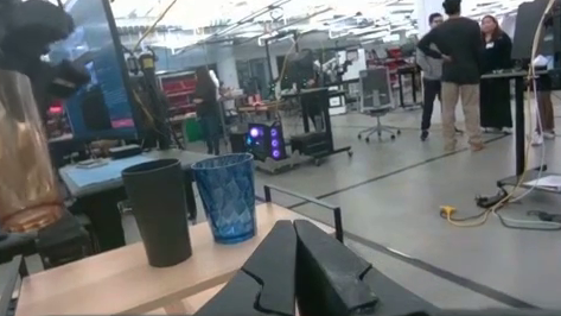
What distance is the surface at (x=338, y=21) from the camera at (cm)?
569cm
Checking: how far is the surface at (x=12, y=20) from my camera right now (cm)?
44cm
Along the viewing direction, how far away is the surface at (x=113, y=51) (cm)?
95cm
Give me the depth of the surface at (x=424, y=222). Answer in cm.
304cm
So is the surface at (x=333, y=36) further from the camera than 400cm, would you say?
yes
